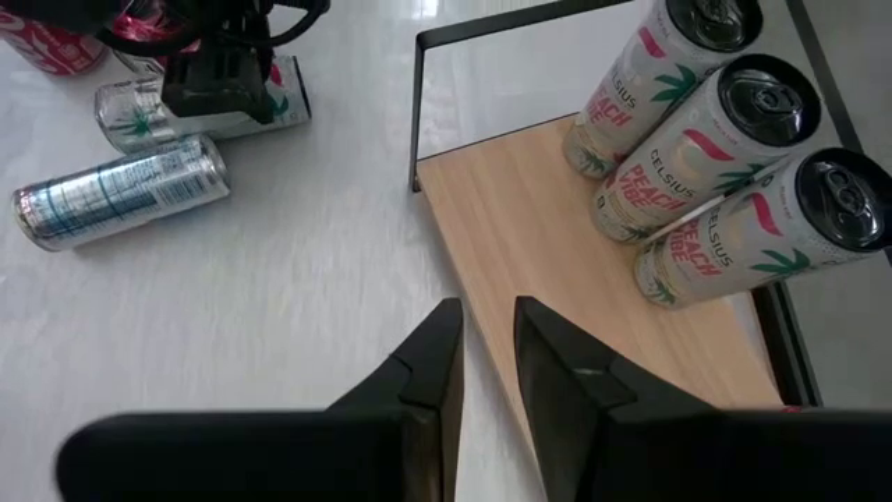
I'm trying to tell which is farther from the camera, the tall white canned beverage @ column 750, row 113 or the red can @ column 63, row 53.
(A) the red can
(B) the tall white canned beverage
A
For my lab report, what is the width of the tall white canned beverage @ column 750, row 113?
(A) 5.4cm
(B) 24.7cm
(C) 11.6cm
A
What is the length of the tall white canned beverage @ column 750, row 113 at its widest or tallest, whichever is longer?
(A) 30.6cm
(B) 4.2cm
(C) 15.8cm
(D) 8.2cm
C
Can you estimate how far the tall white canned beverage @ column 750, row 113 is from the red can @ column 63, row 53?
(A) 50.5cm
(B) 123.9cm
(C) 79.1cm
A
